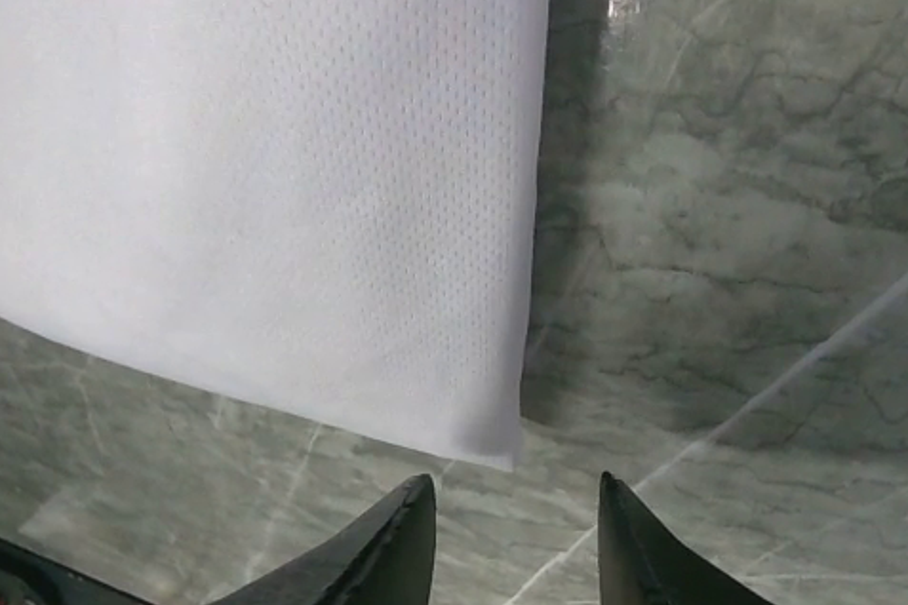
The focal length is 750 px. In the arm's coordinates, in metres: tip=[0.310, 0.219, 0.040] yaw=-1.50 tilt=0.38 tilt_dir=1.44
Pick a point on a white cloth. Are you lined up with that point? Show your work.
White cloth: at (235, 170)
Going straight down, the gripper lands at: (559, 406)
Gap right in the image ≈ -0.045 m
Gap up in the image ≈ 0.061 m
Image right, in the arm's axes = (cos(yaw), sin(yaw)) = (cos(-1.50), sin(-1.50)) = (0.071, -0.997)
Image up, in the arm's axes = (-sin(yaw), cos(yaw)) = (0.997, 0.071)
Move = gap right × image right + gap up × image up = -0.045 × (0.071, -0.997) + 0.061 × (0.997, 0.071) = (0.058, 0.049) m
New position = tip + move = (0.310, 0.219) + (0.058, 0.049) = (0.368, 0.268) m
Length of the move = √(0.058² + 0.049²) = 0.076 m
Lined up (within 0.02 m)? 0.076 ≥ 0.02, so no
